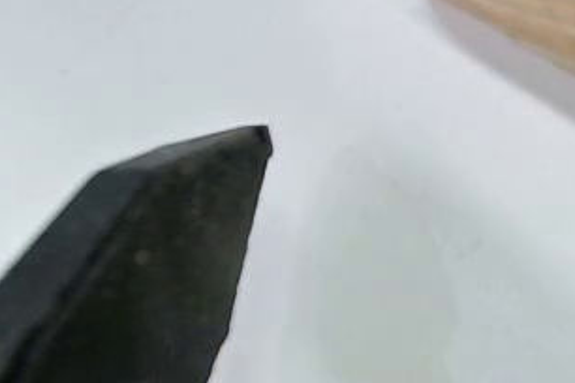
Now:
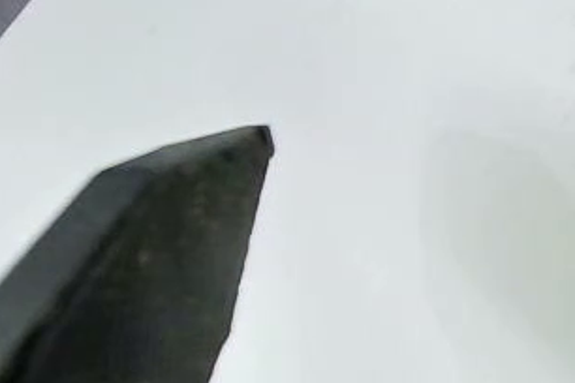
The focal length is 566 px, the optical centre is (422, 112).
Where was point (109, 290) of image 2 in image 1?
on the gripper
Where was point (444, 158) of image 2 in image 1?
hidden
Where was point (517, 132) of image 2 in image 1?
hidden
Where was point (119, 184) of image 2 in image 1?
on the gripper
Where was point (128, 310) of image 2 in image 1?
on the gripper
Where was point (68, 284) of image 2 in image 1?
on the gripper
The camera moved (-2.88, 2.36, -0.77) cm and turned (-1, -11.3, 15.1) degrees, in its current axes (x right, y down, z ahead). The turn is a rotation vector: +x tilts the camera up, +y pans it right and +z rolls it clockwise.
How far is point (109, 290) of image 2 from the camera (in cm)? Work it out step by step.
In image 1: it moves with the camera, so can't triangulate
Depth by eye ≈ 5.8 cm
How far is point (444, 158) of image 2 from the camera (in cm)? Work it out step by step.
In image 1: hidden, so can't triangulate
Depth by eye ≈ 13.9 cm
